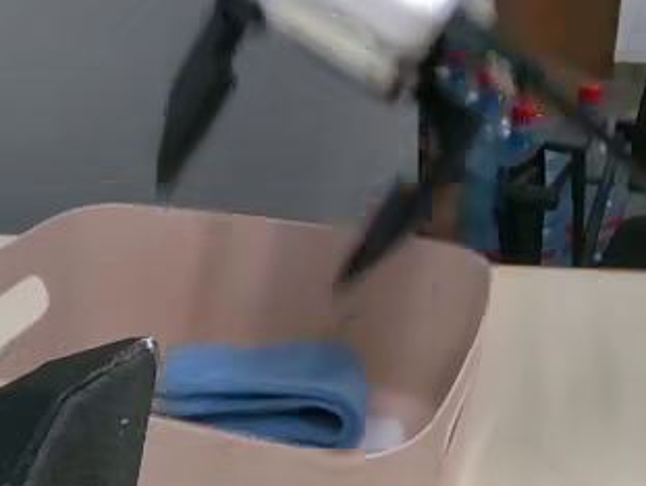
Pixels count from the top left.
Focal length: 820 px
How far is the spot at pixel (102,441) from the spot at pixel (530,424)?
(A) 15 in
(B) 10 in
(C) 22 in
(D) 32 in
Answer: A
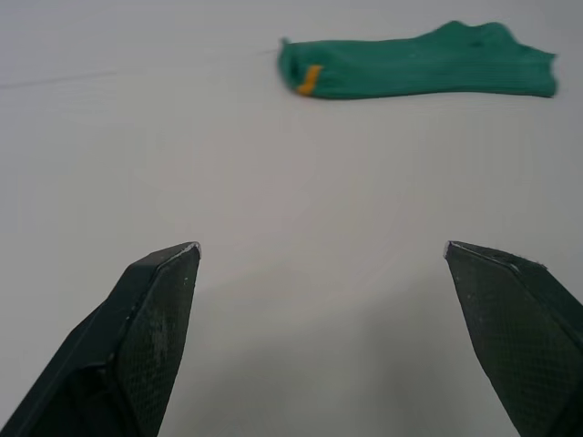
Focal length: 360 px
How far is the spot at pixel (526,375) from the spot at pixel (382,338)? Round it.
Answer: 2 in
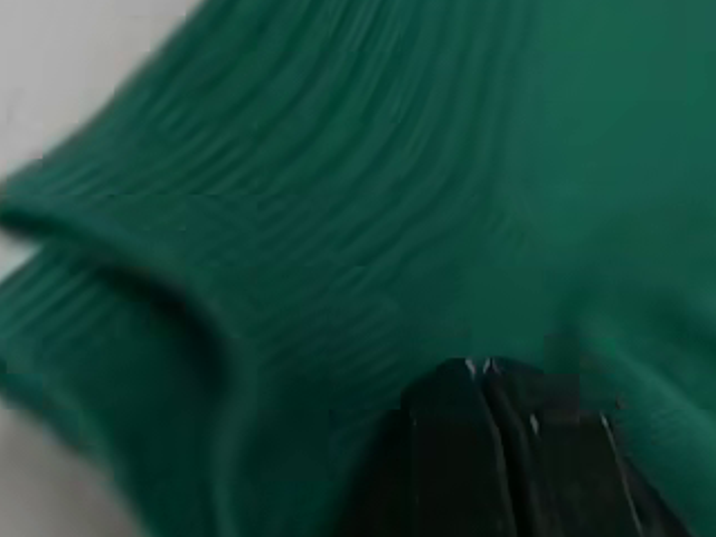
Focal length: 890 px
How far is the spot at pixel (383,388) from the spot at pixel (336,45)? Round it.
Answer: 2 in
